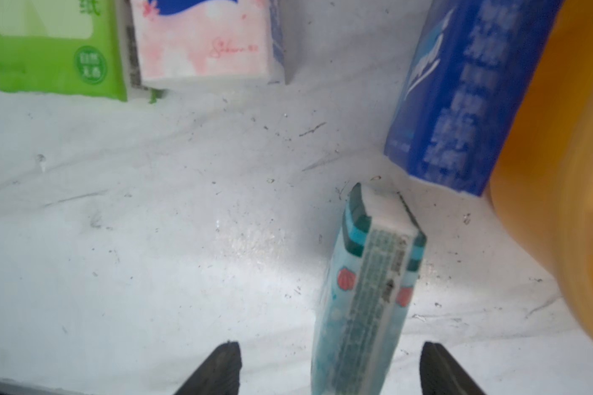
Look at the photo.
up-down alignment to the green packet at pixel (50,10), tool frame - up: 9.9 centimeters
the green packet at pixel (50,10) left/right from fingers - left: 10.4 centimeters
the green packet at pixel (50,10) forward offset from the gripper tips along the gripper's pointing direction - 5.8 centimeters
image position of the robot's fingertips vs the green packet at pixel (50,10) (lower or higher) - lower
